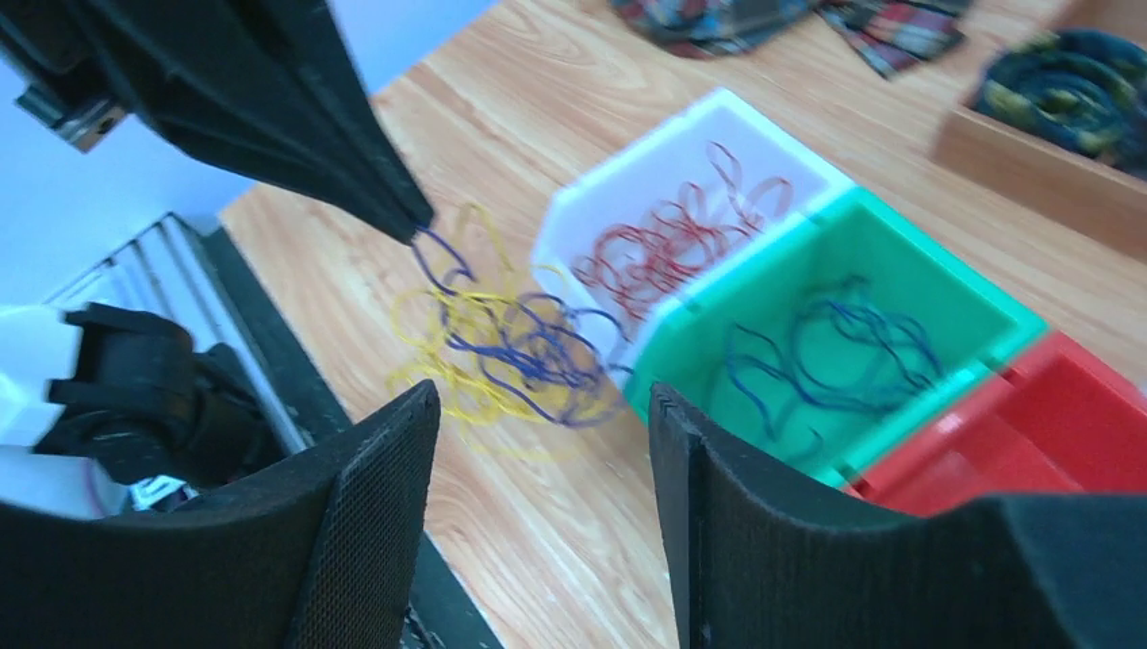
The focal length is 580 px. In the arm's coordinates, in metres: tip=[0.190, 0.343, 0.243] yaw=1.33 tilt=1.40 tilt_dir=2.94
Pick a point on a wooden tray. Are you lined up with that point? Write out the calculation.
Wooden tray: at (1085, 195)
Where the gripper would land if it went straight down: (646, 547)
Offset right in the picture ≈ 0.285 m
Offset up in the picture ≈ 0.188 m
Picture right, in the arm's axes = (cos(yaw), sin(yaw)) = (cos(1.33), sin(1.33)) = (0.238, 0.971)
Picture up, in the arm's axes = (-sin(yaw), cos(yaw)) = (-0.971, 0.238)
Move = offset right × picture right + offset up × picture up = 0.285 × (0.238, 0.971) + 0.188 × (-0.971, 0.238) = (-0.115, 0.321) m
Target = tip + move = (0.190, 0.343) + (-0.115, 0.321) = (0.075, 0.664) m
Length of the move = √((-0.115)² + 0.321²) = 0.341 m
Lined up (within 0.02 m)? 0.341 ≥ 0.02, so no
